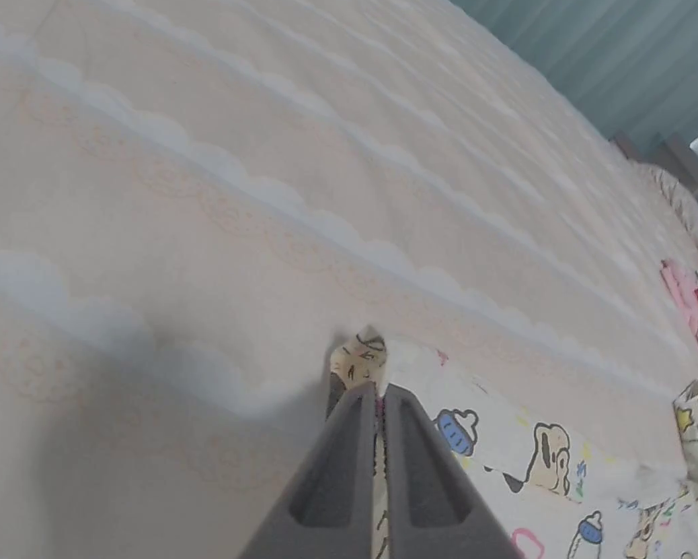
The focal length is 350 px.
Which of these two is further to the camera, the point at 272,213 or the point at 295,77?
the point at 295,77

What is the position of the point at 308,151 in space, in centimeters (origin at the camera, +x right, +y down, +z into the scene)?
(-2.1, -6.3, 16.6)

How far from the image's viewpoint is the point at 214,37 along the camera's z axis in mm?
170

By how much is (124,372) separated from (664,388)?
16.06 inches

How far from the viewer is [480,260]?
0.640 feet

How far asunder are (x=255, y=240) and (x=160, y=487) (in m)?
0.086

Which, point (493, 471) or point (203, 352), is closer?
point (203, 352)

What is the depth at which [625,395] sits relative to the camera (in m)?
0.213

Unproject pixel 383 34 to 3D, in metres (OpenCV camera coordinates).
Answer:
(0.033, -0.253, 0.304)

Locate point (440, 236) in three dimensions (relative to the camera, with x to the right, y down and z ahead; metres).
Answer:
(0.050, -0.023, 0.186)

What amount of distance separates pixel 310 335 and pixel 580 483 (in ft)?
0.503

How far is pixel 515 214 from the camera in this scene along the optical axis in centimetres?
24.6

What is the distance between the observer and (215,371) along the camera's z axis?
10.3cm

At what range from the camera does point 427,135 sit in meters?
0.236

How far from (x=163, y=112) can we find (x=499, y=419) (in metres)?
0.194

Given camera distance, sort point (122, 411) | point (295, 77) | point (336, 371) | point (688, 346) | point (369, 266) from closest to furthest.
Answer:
1. point (122, 411)
2. point (336, 371)
3. point (369, 266)
4. point (295, 77)
5. point (688, 346)

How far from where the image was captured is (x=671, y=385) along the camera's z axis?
0.270 meters

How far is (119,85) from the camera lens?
0.408 ft

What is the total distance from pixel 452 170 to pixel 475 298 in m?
0.102

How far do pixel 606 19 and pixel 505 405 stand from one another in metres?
1.524

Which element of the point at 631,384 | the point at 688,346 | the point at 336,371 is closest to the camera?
the point at 336,371

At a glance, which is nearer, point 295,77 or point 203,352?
point 203,352

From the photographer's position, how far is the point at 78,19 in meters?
0.124
